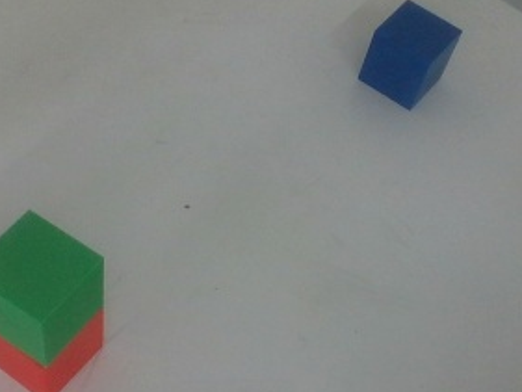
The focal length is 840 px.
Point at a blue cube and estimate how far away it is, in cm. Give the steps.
Pixel: (413, 39)
Edge pixels: (384, 93), (431, 13)
Size in pixels = sqrt((431 - 384)^2 + (93 - 13)^2) = 93 px
Real size ≈ 6.8 cm
Depth = focal length * real size / size in pixels = 840 * 6.8 / 93 = 61.4 cm
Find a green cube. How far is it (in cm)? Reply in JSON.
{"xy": [34, 277], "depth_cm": 42.1}
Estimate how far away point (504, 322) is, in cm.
56.1
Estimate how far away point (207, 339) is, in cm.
53.8
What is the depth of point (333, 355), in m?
0.538
